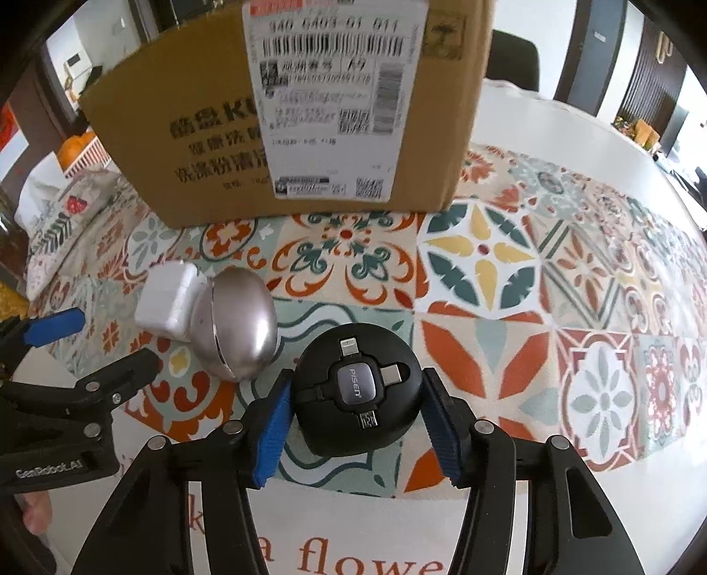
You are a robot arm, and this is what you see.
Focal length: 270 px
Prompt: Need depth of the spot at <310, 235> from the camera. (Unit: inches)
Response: 6.9 inches

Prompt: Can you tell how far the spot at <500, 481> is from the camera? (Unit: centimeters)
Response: 5.0 centimeters

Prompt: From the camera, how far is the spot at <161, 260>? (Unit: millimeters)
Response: 180 millimeters

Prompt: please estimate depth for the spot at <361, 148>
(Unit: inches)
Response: 5.1 inches

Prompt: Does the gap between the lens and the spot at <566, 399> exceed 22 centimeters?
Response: no

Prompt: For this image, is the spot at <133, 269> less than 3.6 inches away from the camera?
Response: no

